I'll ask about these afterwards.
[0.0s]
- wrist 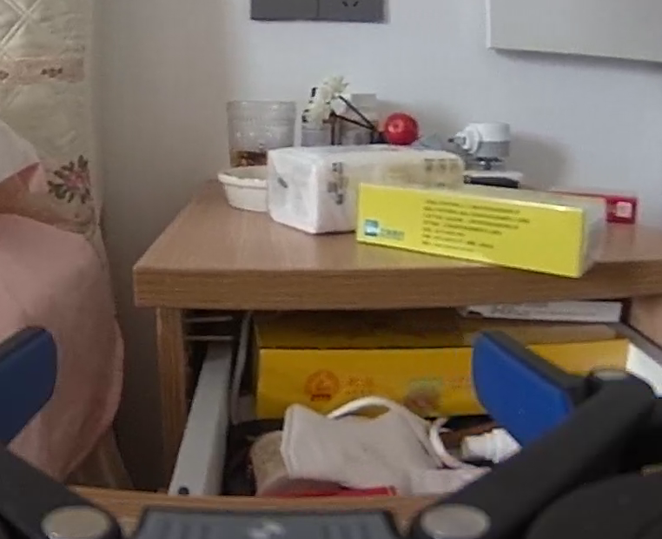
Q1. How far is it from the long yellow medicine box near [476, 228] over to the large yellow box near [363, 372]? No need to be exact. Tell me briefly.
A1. roughly 5 inches

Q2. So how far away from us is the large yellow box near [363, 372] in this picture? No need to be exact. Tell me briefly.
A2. About 16 inches from the camera.

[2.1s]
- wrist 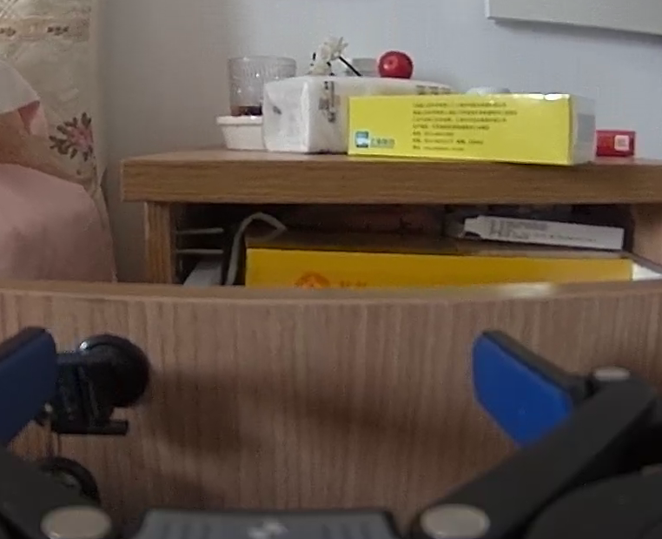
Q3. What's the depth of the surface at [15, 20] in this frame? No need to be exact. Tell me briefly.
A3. Close to 24 inches.

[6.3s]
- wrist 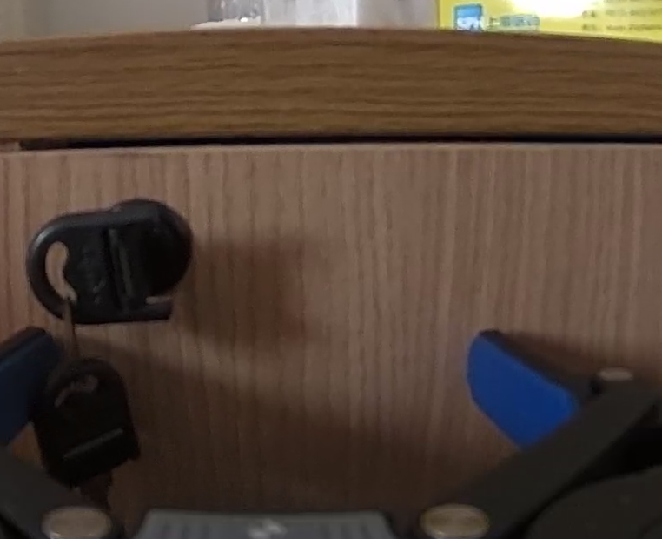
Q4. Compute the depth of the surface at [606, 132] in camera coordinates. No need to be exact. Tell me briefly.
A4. It's roughly 6 inches from the lens.

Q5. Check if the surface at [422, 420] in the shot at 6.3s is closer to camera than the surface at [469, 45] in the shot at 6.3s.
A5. no

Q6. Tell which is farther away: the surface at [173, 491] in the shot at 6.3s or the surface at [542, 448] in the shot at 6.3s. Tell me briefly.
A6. Farther: the surface at [173, 491] in the shot at 6.3s

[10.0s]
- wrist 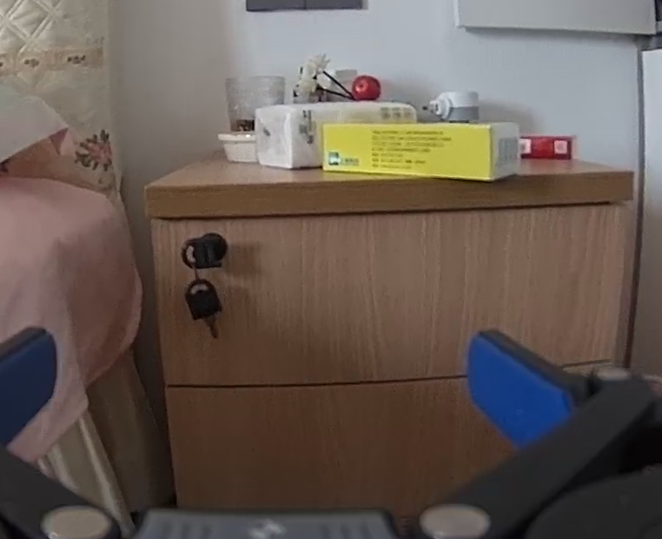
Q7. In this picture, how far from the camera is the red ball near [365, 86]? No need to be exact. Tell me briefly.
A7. The depth is 25 inches.

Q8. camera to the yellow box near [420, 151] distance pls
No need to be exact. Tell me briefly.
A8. Maybe 19 inches.

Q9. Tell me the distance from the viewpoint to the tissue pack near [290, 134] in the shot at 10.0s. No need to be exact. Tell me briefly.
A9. About 22 inches.

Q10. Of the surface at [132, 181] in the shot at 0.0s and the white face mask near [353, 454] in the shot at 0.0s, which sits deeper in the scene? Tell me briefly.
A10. The surface at [132, 181] in the shot at 0.0s is more distant.

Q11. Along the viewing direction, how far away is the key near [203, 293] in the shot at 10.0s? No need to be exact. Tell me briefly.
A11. 19 inches from the camera.

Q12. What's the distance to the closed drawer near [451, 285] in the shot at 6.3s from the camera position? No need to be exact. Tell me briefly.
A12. About 6 inches.

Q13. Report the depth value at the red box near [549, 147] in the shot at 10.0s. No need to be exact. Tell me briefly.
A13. Around 24 inches.

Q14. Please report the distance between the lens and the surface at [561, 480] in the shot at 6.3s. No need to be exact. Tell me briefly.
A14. The surface at [561, 480] in the shot at 6.3s sits about 3 inches away.

